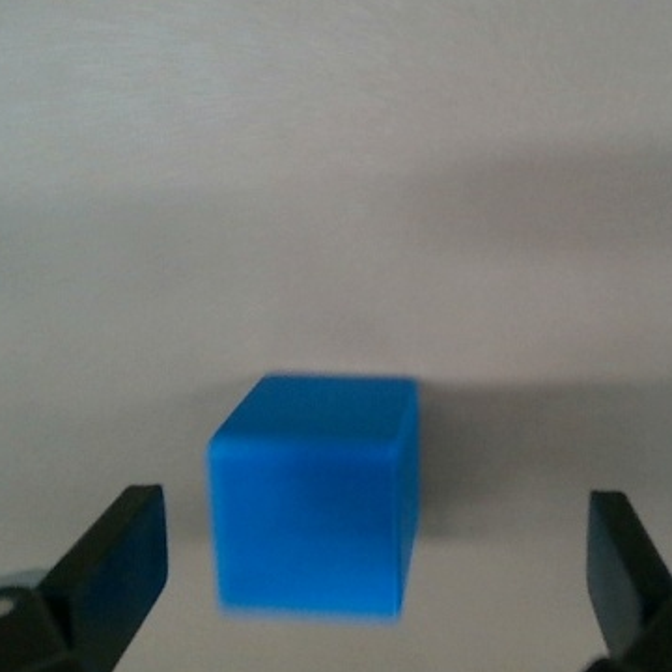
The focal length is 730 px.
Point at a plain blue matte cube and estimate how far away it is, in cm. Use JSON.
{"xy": [312, 495], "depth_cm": 17.9}
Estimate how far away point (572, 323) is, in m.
0.215
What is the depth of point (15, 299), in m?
0.226
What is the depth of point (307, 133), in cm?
21.0
